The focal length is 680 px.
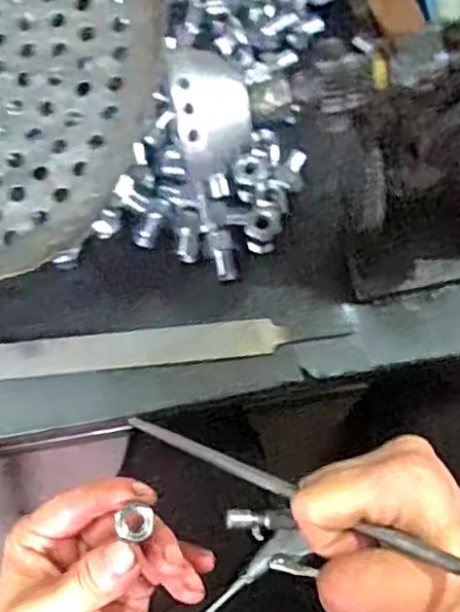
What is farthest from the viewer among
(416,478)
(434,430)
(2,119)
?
(434,430)

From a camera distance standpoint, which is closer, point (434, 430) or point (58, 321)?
point (58, 321)

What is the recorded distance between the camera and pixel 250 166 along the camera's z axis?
0.472 meters

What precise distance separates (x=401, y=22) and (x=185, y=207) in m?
0.199

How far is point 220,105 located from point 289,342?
7.29 inches

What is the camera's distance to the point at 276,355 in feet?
1.477

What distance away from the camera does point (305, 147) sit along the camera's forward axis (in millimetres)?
479

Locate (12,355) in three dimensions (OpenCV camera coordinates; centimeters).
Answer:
(-14.1, 3.4, 44.1)

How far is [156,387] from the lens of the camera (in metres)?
0.458

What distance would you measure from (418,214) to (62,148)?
231 millimetres

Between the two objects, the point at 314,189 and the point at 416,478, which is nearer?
the point at 416,478

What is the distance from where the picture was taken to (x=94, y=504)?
0.276 meters

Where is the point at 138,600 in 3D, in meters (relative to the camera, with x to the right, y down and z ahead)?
(-0.044, 0.141, 0.304)

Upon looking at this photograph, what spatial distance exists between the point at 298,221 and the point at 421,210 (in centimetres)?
8.0

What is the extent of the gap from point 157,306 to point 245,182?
0.099 meters

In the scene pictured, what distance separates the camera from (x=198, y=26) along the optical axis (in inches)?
19.80

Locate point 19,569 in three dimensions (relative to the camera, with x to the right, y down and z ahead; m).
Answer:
(-0.094, 0.117, 0.283)

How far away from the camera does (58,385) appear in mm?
446

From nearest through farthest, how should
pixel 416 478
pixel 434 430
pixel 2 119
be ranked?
pixel 416 478
pixel 2 119
pixel 434 430

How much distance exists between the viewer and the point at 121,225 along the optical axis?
464mm

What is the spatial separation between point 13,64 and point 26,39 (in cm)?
1.8

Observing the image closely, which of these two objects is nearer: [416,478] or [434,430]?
[416,478]

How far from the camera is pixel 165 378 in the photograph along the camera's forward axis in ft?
1.503
